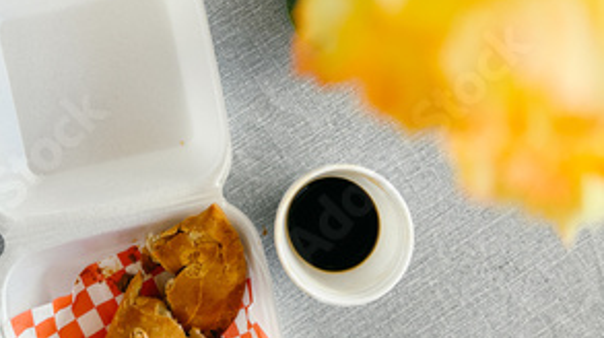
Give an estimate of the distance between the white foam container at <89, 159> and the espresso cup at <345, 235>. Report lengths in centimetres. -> 13.5 cm.
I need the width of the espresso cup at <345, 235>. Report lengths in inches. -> 2.6 in.
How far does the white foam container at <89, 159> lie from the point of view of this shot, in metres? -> 0.702 m.
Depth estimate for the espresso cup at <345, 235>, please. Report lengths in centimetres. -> 68.1 cm.
